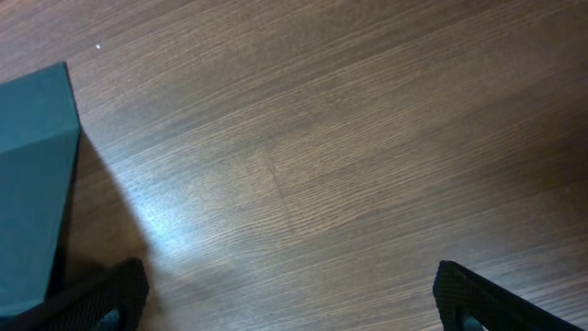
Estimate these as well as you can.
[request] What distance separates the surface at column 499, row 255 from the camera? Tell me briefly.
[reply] Depth: 0.271 metres.
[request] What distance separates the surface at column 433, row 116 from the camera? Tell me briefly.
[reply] Depth: 0.279 metres.
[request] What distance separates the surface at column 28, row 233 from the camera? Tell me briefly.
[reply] Depth: 0.301 metres.
